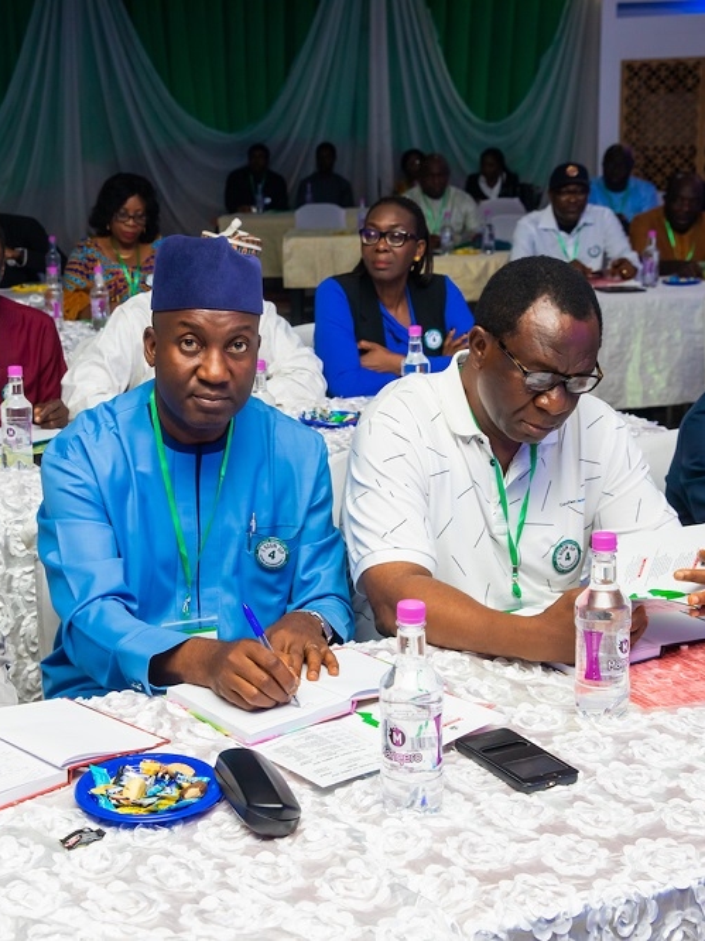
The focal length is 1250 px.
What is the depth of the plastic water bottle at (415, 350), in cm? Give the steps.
Edge pixels: (415, 324), (415, 373)
Physical size ≈ 18.3 cm
Apparent size = 373 − 324 = 49 px
Depth = focal length × physical size ÷ apparent size = 1250 × 18.3 ÷ 49 = 466.8 cm
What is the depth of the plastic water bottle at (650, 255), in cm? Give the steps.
Edge pixels: (649, 229), (649, 288)
Physical size ≈ 35.5 cm
Apparent size = 288 − 229 = 59 px
Depth = focal length × physical size ÷ apparent size = 1250 × 35.5 ÷ 59 = 752.1 cm
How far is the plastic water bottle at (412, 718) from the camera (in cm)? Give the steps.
Edge pixels: (412, 598), (411, 809)
Physical size ≈ 27.7 cm
Apparent size = √((412 − 411)² + (809 − 598)²) = 211 px
Depth = focal length × physical size ÷ apparent size = 1250 × 27.7 ÷ 211 = 164.1 cm
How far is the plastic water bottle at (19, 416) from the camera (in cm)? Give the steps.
Edge pixels: (15, 365), (18, 469)
Physical size ≈ 30.6 cm
Apparent size = √((18 − 15)² + (469 − 365)²) = 104 px
Depth = focal length × physical size ÷ apparent size = 1250 × 30.6 ÷ 104 = 367.8 cm
